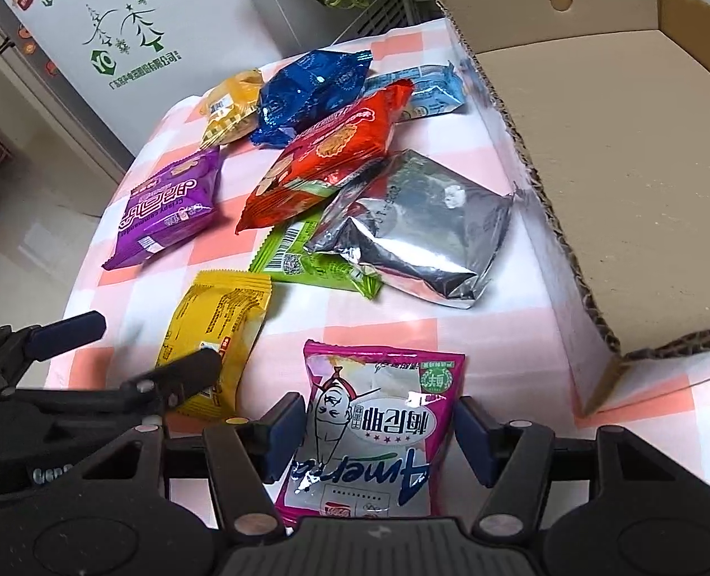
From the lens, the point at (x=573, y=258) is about 4 in away.
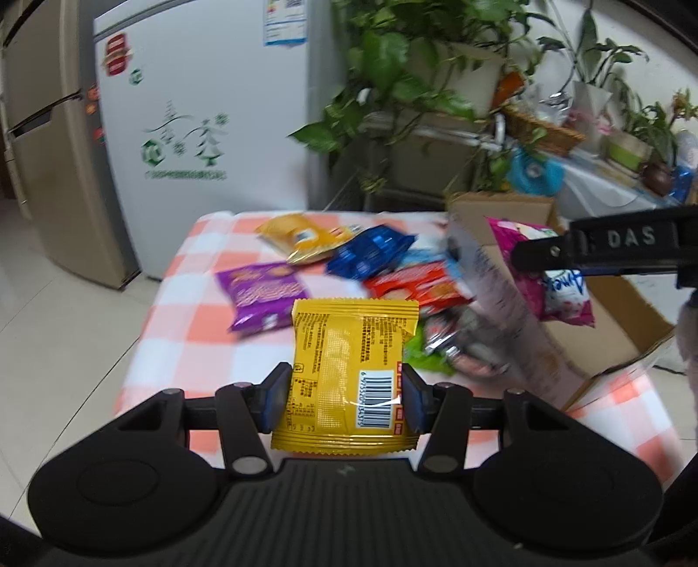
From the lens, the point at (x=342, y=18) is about 17 in away.
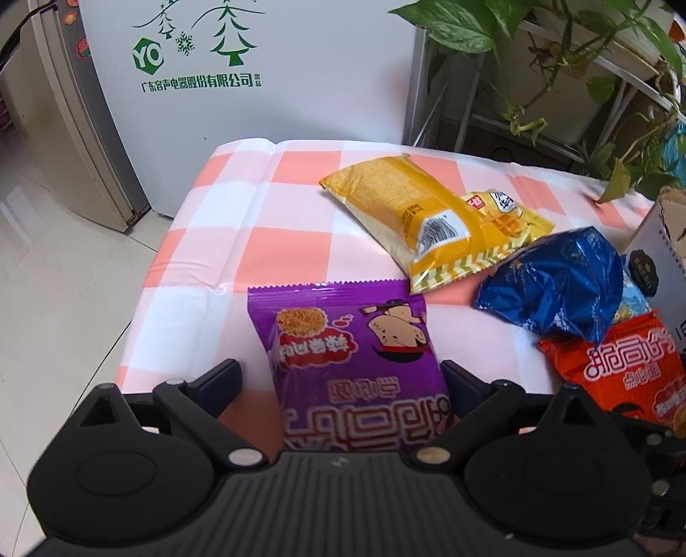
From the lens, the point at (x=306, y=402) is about 4 in away.
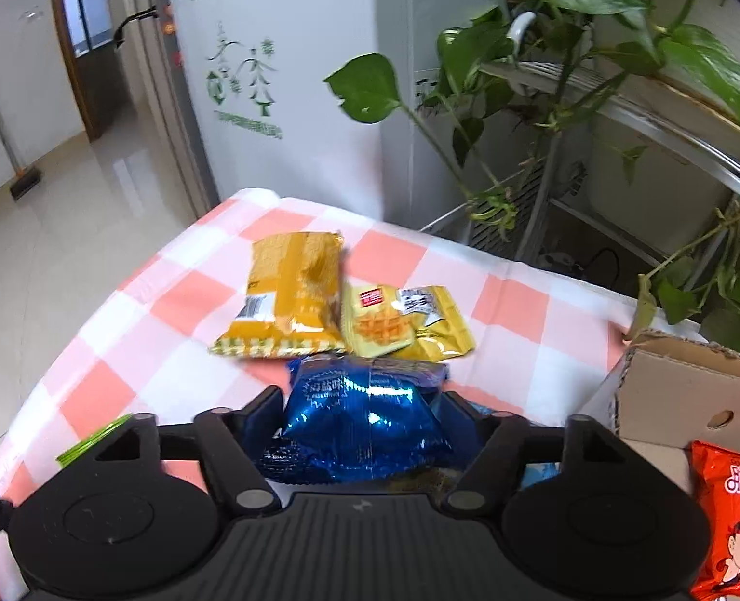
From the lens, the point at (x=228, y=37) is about 13 in away.
